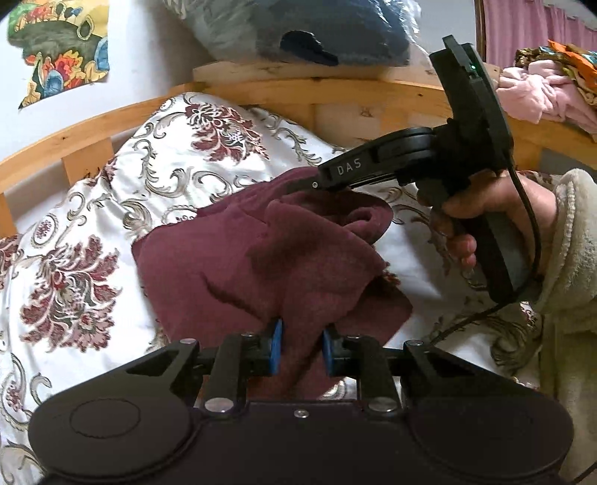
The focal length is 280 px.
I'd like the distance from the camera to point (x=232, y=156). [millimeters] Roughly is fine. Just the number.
435
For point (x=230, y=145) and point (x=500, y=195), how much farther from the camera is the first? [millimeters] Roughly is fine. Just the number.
301
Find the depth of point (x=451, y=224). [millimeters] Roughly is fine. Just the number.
180
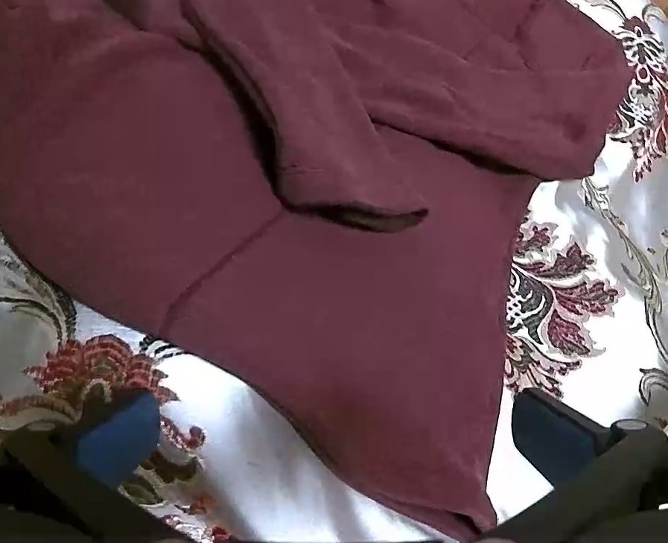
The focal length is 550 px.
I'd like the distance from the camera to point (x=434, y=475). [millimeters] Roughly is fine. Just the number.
198
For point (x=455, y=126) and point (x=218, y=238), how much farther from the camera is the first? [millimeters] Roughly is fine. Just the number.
142
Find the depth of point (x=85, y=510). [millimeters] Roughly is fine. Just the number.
63
